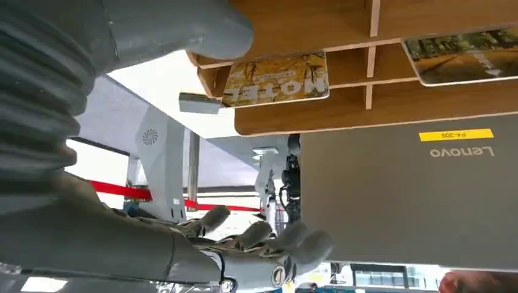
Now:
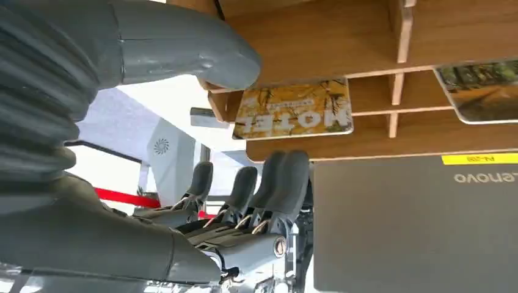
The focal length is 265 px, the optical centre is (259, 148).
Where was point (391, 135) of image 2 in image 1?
[368, 106]
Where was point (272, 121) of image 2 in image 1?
[257, 91]
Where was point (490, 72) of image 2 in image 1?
[449, 43]
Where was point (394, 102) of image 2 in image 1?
[368, 75]
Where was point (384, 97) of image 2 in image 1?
[360, 71]
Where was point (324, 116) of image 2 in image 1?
[304, 85]
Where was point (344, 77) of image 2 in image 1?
[323, 51]
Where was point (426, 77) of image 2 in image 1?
[398, 52]
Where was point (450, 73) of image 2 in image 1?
[415, 45]
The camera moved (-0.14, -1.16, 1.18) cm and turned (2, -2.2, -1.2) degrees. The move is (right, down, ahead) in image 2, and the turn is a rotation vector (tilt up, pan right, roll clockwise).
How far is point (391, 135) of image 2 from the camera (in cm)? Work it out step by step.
Same point in image 1: (368, 106)
Lens distortion: small
Corrected for the turn = (368, 106) rotated by (-2, 2.2, 1.2) degrees = (380, 117)
Disparity in y = 117 − 135 = -18 px
Pixels from centre = 117 − 148 = -31 px
Depth = (focal length × move down − pixels from centre × move ahead) ÷ disparity = (265 × (-1.16) − (-31) × 1.18) ÷ (-18) = (-307.4 − (-36.58)) ÷ (-18) = -270.82 ÷ (-18) = 15.0 cm
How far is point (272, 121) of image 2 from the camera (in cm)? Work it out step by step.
Same point in image 1: (257, 91)
Lens distortion: small
Corrected for the turn = (257, 91) rotated by (-2, 2.2, 1.2) degrees = (268, 101)
Disparity in y = 101 − 121 = -20 px
Pixels from centre = 101 − 148 = -47 px
Depth = (focal length × move down − pixels from centre × move ahead) ÷ disparity = (265 × (-1.16) − (-47) × 1.18) ÷ (-20) = (-307.4 − (-55.46)) ÷ (-20) = -251.94 ÷ (-20) = 12.6 cm
